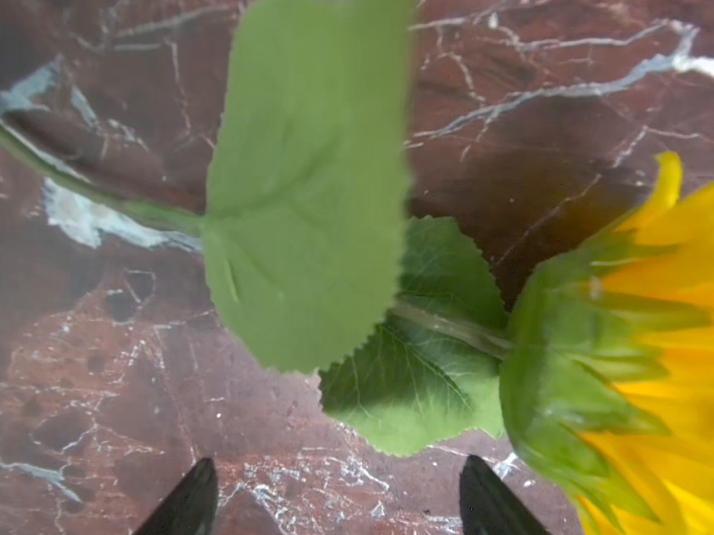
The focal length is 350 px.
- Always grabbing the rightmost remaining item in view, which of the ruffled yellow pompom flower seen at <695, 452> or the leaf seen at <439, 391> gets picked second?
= the leaf
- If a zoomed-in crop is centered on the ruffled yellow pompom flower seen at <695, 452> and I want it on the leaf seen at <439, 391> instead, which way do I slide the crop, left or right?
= left
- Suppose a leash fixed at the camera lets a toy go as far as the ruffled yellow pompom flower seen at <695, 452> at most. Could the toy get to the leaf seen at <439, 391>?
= no
